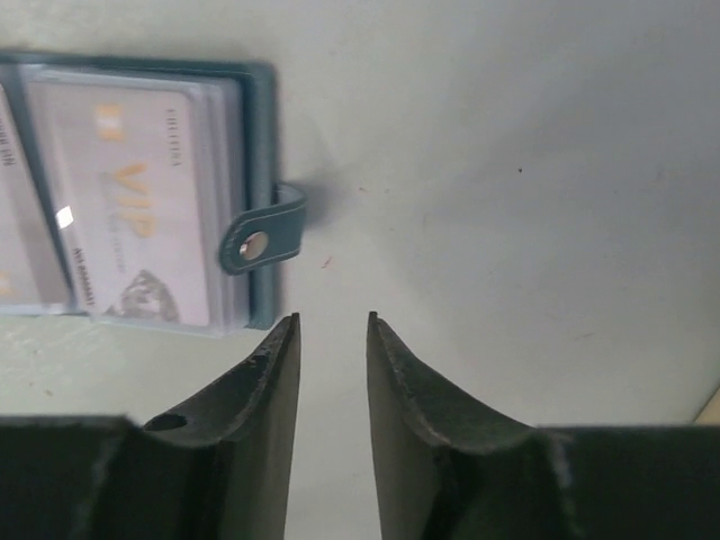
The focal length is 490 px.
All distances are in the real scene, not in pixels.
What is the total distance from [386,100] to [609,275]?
0.377ft

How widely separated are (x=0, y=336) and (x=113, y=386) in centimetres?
5.3

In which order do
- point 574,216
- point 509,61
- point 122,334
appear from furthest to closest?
point 122,334, point 574,216, point 509,61

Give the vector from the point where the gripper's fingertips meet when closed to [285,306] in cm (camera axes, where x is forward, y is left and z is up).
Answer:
(5.4, 2.3, 0.2)

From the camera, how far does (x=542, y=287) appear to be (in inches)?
7.95

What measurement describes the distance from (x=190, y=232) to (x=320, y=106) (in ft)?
0.205

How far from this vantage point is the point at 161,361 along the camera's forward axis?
217mm

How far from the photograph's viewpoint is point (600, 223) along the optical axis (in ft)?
0.619

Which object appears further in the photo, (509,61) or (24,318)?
(24,318)

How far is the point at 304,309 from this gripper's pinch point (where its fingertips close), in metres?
0.057

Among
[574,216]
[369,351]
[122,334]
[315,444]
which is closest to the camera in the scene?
[369,351]

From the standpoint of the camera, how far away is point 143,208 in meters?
0.163

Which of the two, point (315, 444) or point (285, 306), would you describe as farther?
point (315, 444)

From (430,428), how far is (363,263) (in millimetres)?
129

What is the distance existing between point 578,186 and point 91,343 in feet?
0.699

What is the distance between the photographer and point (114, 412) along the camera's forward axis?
0.233 meters

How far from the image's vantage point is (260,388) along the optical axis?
8.8 centimetres

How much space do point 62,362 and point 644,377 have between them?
0.268 metres

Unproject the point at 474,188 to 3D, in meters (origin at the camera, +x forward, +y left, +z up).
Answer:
(0.180, -0.042, 0.030)

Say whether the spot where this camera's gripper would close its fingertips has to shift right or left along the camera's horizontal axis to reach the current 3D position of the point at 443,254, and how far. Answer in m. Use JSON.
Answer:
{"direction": "right", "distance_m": 0.042}

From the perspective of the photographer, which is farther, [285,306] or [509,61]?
[285,306]

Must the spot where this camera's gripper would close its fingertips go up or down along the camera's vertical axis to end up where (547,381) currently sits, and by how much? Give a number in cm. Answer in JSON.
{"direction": "down", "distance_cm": 3.5}

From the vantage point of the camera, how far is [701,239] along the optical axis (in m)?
0.193

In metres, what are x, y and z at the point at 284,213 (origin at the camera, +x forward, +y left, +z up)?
(0.167, 0.026, 0.020)

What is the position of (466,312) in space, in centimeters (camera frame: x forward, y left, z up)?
(20.7, -4.5, -1.8)

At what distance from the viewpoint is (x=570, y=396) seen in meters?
0.233

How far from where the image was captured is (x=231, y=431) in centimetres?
6.6
